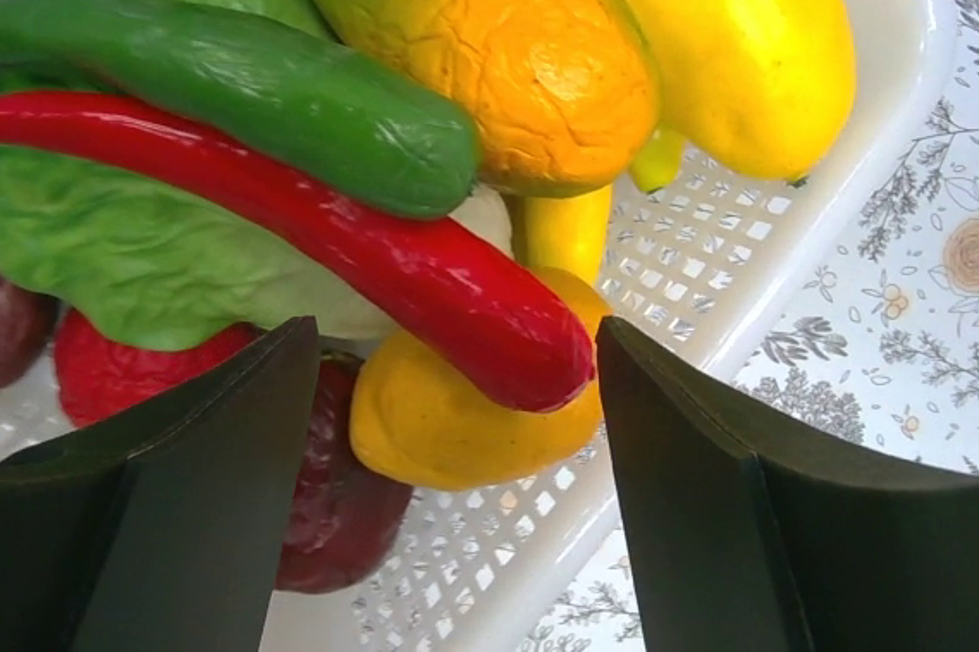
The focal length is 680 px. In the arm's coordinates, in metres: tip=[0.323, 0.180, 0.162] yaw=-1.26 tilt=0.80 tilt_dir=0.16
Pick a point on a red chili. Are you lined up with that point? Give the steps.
Red chili: pixel (432, 274)
Where the gripper would land if it went straight down: (448, 322)
Error right in the image ~ -0.004 m
Error up in the image ~ 0.012 m
Image right, in the arm's axes = (cos(yaw), sin(yaw)) = (cos(-1.26), sin(-1.26)) = (0.306, -0.952)
Image up, in the arm's axes = (-sin(yaw), cos(yaw)) = (0.952, 0.306)
Move = error right * image right + error up * image up = -0.004 * (0.306, -0.952) + 0.012 * (0.952, 0.306) = (0.010, 0.007) m
Goal = tip + move = (0.323, 0.180) + (0.010, 0.007) = (0.333, 0.187) m
Distance to move = sqrt(0.010**2 + 0.007**2) = 0.012 m
Lined up (within 0.02 m)? 0.012 < 0.02, so yes
